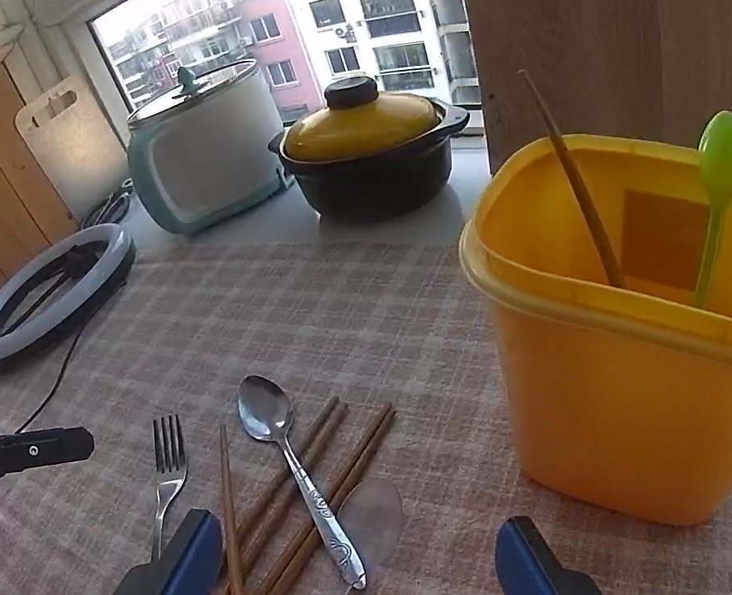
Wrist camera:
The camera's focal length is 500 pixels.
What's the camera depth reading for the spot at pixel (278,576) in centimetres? 22.2
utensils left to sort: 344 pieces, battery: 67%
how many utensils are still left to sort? 344 pieces
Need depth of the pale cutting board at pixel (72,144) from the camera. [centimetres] 68.2
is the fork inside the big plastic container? no, it's on the cloth
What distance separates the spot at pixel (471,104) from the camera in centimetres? 58.6
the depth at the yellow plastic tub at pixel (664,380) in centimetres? 13.3
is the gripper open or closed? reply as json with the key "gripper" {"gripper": "open"}
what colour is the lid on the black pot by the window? the pot's lid is yellow.
